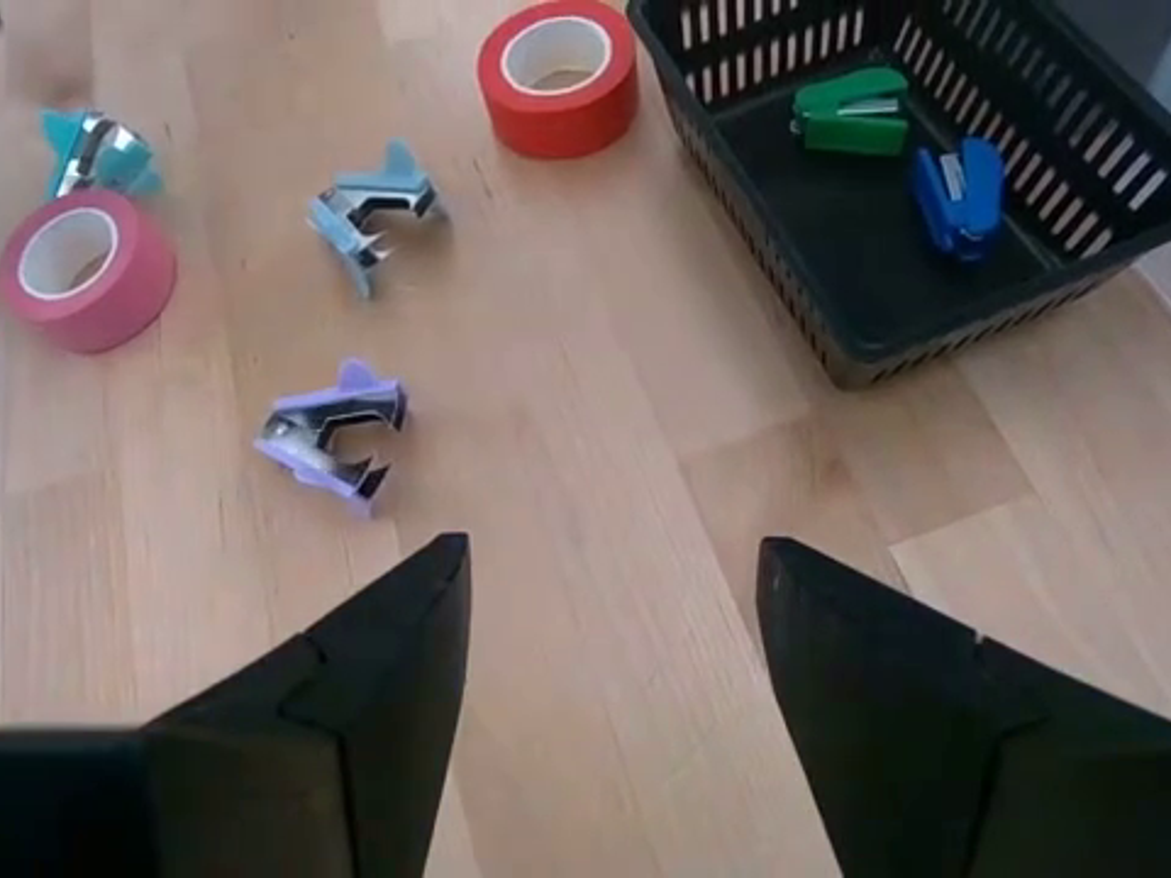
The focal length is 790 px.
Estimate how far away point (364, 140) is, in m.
0.34
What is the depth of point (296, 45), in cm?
37.1
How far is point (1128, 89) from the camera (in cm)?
22.1
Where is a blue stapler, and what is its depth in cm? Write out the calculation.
Position in the image: (959, 186)
Opposite edges: (958, 152), (958, 259)
Apparent size = 259 - 152 = 107 px
True size ≈ 3.7 cm
Distance = focal length · true size / apparent size = 790 · 3.7 / 107 = 27.3 cm
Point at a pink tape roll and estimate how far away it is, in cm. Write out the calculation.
Position in the image: (89, 264)
Opposite edges: (32, 216), (144, 329)
Apparent size = √((144 - 32)² + (329 - 216)²) = 159 px
True size ≈ 6.4 cm
Distance = focal length · true size / apparent size = 790 · 6.4 / 159 = 31.8 cm
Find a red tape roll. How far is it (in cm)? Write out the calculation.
Position in the image: (564, 37)
Opposite edges: (479, 79), (635, 79)
Apparent size = 635 - 479 = 156 px
True size ≈ 6.1 cm
Distance = focal length · true size / apparent size = 790 · 6.1 / 156 = 30.9 cm
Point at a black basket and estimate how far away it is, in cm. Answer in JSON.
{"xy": [1118, 184], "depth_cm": 23.1}
